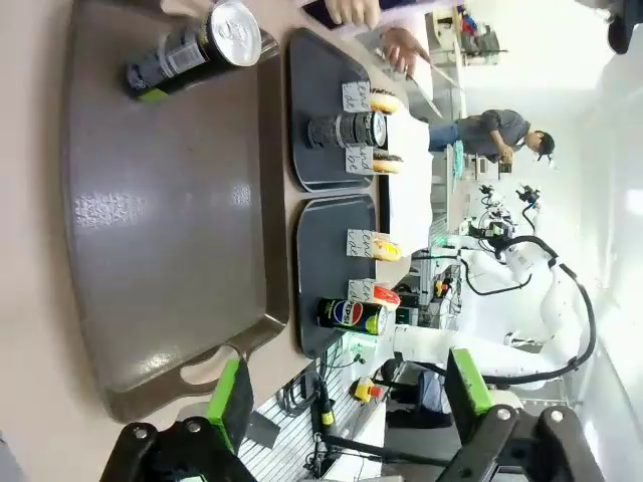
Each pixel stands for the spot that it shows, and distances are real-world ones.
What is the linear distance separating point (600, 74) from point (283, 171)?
4420 mm

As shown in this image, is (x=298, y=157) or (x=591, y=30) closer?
(x=298, y=157)

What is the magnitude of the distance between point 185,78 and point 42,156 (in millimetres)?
124

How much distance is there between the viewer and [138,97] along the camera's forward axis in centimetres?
27.4

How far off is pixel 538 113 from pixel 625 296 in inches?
88.19

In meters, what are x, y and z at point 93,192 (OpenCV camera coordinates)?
(-0.183, -0.043, 0.251)

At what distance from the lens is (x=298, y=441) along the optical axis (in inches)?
33.88

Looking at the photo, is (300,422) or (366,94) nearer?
(366,94)

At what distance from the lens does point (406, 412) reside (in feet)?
10.988

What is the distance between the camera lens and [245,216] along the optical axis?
0.429 m

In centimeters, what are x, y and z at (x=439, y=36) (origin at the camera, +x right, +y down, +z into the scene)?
(136.6, -242.5, 357.8)

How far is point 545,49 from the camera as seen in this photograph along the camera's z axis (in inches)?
125.60

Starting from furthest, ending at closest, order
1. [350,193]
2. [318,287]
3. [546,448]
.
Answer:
[350,193] → [318,287] → [546,448]

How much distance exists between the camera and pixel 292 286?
21.12 inches

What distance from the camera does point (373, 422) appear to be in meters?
1.326

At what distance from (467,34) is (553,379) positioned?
4.162 meters

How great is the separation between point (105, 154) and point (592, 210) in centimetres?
444.9

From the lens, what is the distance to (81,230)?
244mm

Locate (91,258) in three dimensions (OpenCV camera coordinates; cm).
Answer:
(-18.5, 1.0, 25.4)

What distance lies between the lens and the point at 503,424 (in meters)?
0.086

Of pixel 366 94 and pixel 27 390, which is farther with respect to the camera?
pixel 366 94

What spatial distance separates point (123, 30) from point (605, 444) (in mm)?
4035

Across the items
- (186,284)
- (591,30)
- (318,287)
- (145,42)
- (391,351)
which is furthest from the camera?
(591,30)
